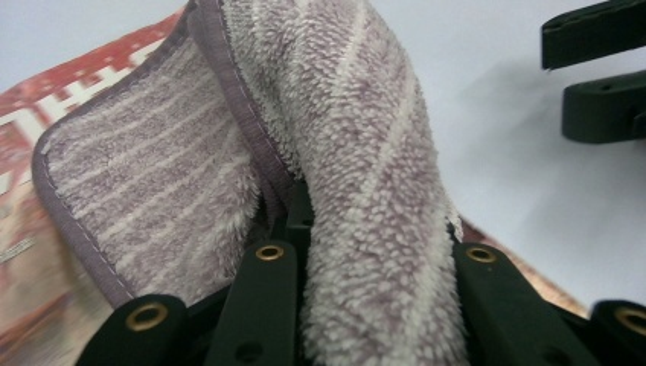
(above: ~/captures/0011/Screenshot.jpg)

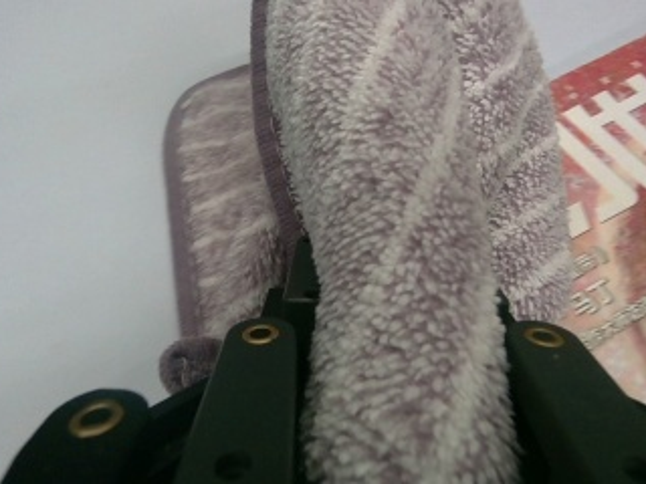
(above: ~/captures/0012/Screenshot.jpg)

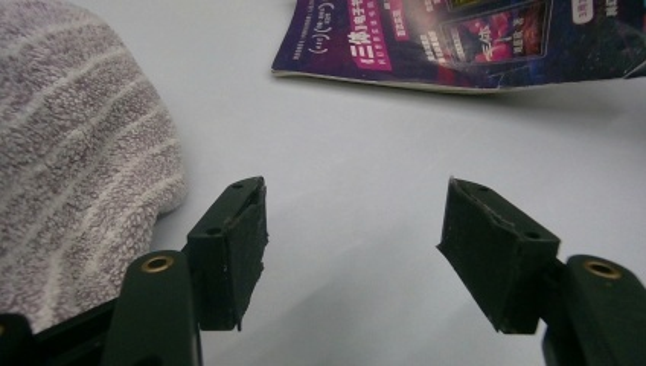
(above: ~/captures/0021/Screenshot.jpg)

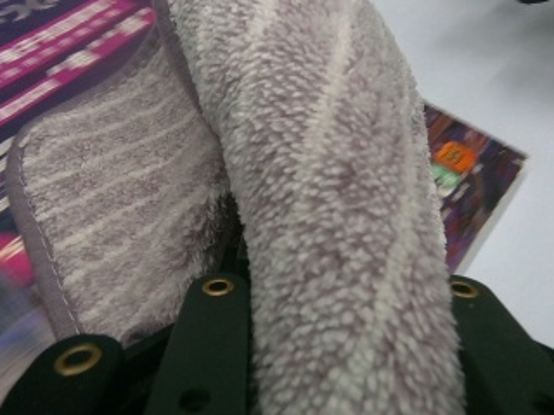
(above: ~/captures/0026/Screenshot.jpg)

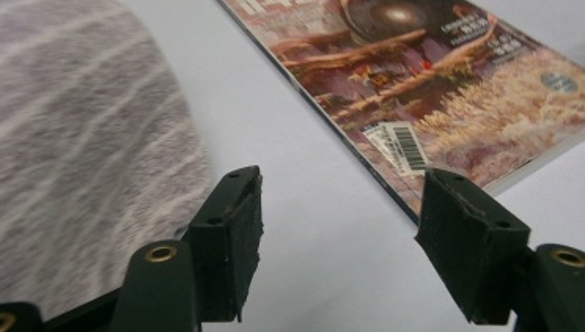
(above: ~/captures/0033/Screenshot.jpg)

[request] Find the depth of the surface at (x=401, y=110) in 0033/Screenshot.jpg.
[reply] Approximately 7.9 inches.
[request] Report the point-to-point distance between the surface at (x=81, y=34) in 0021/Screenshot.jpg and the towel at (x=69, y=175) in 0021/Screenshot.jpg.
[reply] Approximately 2.2 inches.
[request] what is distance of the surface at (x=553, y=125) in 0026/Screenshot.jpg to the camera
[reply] I'd say 6.7 inches.
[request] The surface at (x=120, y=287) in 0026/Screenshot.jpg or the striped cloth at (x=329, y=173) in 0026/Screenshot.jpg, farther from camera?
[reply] Farther: the surface at (x=120, y=287) in 0026/Screenshot.jpg
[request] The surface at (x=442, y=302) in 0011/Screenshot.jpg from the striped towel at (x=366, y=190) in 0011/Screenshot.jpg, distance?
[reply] Approximately 1.1 inches.
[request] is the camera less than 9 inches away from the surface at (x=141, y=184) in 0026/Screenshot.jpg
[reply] yes
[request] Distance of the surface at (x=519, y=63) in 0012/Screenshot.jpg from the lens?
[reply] 4.1 inches, roughly.
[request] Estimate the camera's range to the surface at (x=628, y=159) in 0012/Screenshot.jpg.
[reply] The camera is 5.5 inches from the surface at (x=628, y=159) in 0012/Screenshot.jpg.
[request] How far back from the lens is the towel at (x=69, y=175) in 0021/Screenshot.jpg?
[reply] The towel at (x=69, y=175) in 0021/Screenshot.jpg sits about 4.4 inches away.
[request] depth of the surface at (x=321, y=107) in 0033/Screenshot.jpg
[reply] It's 7.9 inches away.
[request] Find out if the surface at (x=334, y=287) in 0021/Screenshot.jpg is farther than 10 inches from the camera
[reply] no
